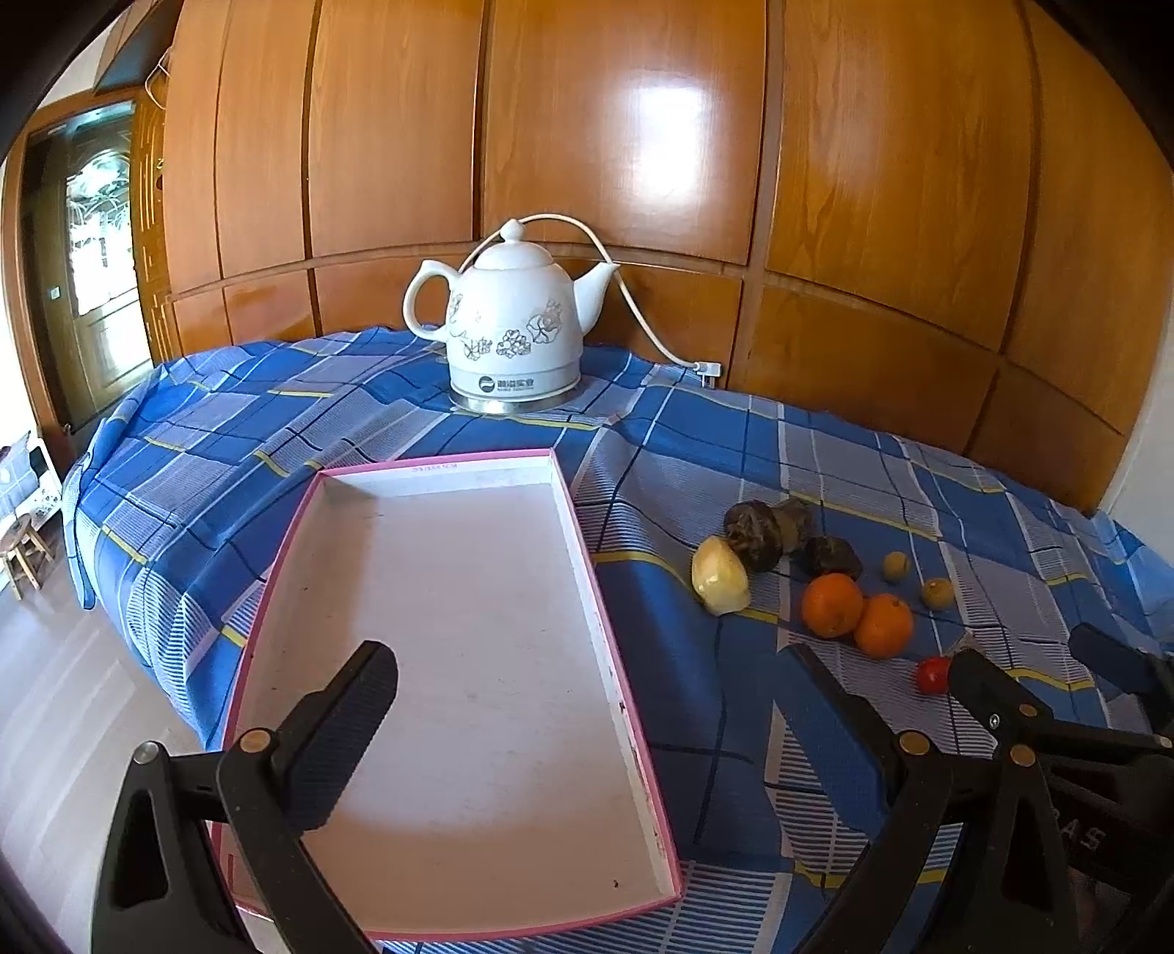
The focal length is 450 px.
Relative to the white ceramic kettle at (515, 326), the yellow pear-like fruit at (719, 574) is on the right in the image.
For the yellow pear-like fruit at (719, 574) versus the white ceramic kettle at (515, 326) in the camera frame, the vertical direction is down.
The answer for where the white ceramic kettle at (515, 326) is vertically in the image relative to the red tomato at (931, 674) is up.
